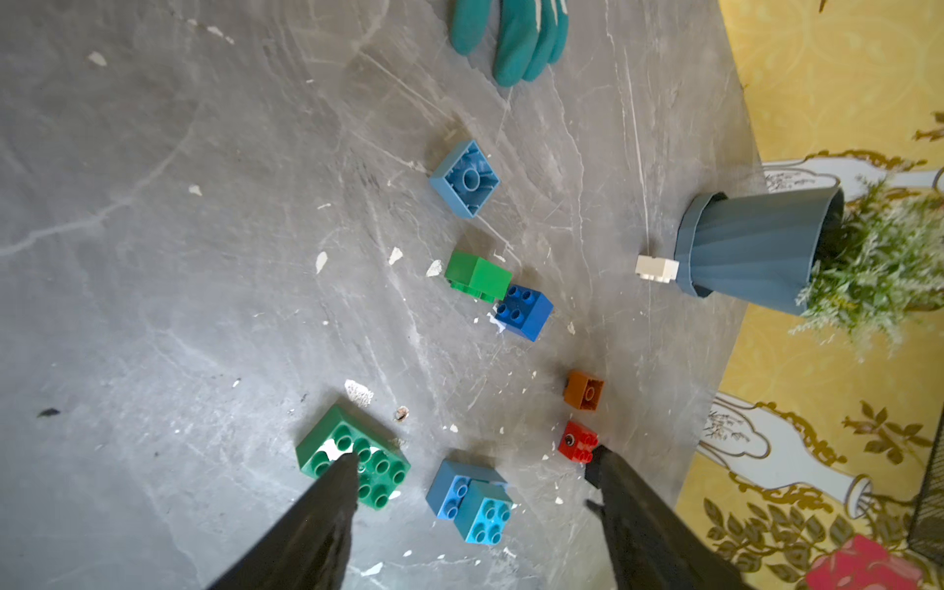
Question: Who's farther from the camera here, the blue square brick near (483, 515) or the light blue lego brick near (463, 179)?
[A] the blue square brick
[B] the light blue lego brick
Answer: [A]

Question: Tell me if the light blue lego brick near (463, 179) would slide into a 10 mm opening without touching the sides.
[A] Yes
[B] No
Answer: [B]

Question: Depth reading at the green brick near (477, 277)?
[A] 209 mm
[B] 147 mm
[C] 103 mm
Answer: [A]

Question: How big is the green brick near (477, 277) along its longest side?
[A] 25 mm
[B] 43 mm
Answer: [B]

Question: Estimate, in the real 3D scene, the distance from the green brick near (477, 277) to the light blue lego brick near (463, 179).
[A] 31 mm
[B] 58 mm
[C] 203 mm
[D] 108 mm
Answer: [B]

